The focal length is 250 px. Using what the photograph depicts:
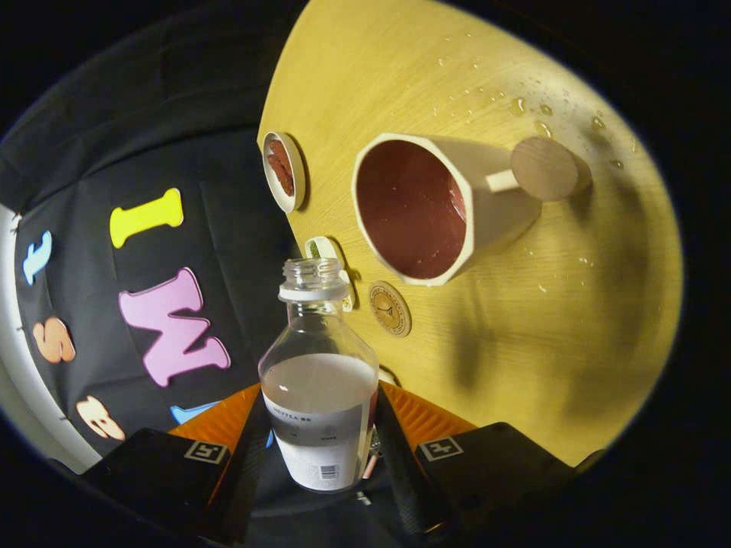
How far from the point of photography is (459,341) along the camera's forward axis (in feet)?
0.85

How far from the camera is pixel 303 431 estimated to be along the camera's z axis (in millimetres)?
94

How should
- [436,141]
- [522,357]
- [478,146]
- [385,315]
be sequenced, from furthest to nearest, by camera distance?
[385,315] > [522,357] > [478,146] > [436,141]

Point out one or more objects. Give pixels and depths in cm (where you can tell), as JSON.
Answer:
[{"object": "round wooden handle knob", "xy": [543, 169]}, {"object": "uncapped clear bottle", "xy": [318, 380]}, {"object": "wooden table", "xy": [516, 342], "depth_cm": 19.3}, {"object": "small round dish", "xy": [285, 171]}, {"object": "white faceted cup", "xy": [440, 205], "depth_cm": 18.1}, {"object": "small round brown coaster", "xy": [390, 307], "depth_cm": 34.7}]

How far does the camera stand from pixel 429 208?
0.17m

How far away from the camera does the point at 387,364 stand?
1.388 ft

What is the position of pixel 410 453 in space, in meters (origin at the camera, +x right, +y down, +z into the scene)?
(0.021, 0.077, 0.070)

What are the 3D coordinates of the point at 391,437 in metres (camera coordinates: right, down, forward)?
(0.014, 0.079, 0.085)

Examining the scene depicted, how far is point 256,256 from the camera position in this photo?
70.5cm

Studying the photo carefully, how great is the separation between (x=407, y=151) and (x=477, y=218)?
0.06 meters

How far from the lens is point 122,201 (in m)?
0.53

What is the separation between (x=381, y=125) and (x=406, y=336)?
32.1 cm

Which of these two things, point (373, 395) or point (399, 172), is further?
point (399, 172)

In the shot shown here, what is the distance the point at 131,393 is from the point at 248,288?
0.61 m

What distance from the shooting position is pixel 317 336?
109 millimetres

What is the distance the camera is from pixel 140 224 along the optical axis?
1.818ft

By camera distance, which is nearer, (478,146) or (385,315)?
(478,146)

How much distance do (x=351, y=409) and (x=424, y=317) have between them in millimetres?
218
